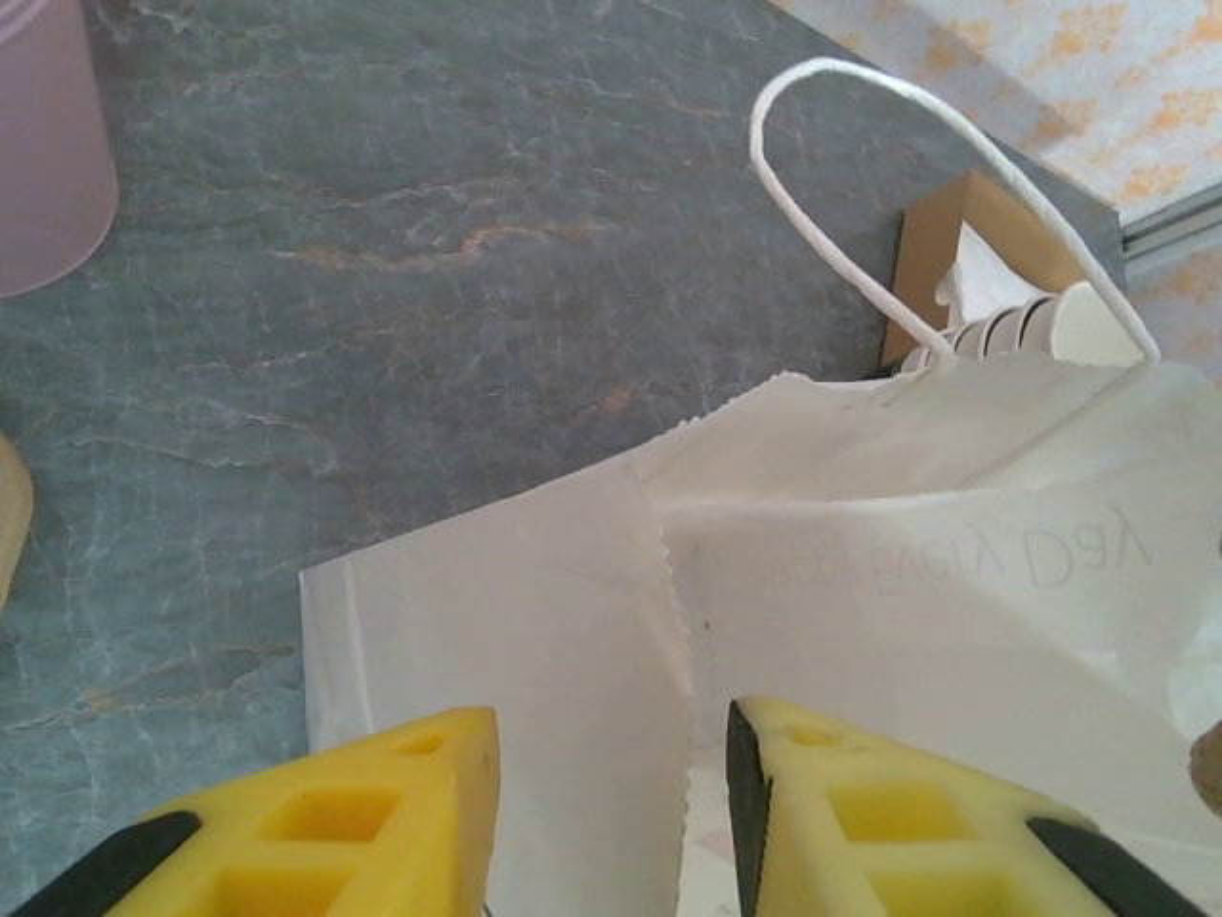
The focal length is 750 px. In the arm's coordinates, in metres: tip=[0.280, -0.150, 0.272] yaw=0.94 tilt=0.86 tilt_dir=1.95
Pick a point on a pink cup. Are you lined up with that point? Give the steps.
Pink cup: at (58, 170)
Where the gripper would land if it went straight down: (291, 674)
Error right in the image ~ -0.098 m
Error up in the image ~ 0.166 m
Image right, in the arm's axes = (cos(yaw), sin(yaw)) = (cos(0.94), sin(0.94)) = (0.590, 0.808)
Image up, in the arm's axes = (-sin(yaw), cos(yaw)) = (-0.808, 0.590)
Move = error right * image right + error up * image up = -0.098 * (0.590, 0.808) + 0.166 * (-0.808, 0.590) = (-0.192, 0.019) m
Target = tip + move = (0.280, -0.150) + (-0.192, 0.019) = (0.088, -0.131) m
Distance to move = sqrt((-0.192)**2 + 0.019**2) = 0.193 m
Lined up (within 0.02 m)? 0.193 >= 0.02, so no
